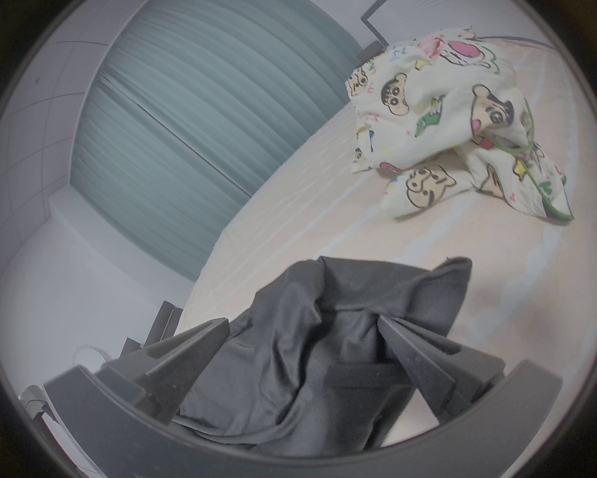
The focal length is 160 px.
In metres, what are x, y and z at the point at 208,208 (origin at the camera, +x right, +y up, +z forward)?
(-0.936, 0.328, 1.539)

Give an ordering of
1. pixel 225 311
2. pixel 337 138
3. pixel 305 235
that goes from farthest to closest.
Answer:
pixel 337 138 > pixel 225 311 > pixel 305 235

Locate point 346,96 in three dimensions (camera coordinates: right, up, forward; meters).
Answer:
(0.421, 1.224, 1.069)

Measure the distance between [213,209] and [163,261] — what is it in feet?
4.083

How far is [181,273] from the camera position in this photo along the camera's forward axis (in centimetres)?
202.9

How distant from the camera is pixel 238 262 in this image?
1.470ft

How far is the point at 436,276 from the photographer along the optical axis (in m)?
0.084

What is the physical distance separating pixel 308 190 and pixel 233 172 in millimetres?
1278

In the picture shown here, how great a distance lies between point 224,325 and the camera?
85 mm

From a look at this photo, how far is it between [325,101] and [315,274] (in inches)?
60.48

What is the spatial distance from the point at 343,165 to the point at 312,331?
318 mm

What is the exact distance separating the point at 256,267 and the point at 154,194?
188.1 centimetres

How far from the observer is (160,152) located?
113.6cm

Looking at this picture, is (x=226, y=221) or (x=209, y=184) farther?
(x=226, y=221)

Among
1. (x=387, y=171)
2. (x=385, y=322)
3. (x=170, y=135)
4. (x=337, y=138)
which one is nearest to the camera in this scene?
(x=385, y=322)

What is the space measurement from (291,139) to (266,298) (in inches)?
56.11

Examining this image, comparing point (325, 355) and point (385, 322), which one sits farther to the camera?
point (325, 355)

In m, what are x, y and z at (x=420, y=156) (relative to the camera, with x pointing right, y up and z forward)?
(0.104, 0.070, 0.107)

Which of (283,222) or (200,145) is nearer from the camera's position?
(283,222)

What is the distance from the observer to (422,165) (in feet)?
0.401

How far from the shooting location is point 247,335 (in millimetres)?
207

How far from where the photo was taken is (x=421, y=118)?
101mm

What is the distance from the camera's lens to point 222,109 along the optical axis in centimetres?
103.9
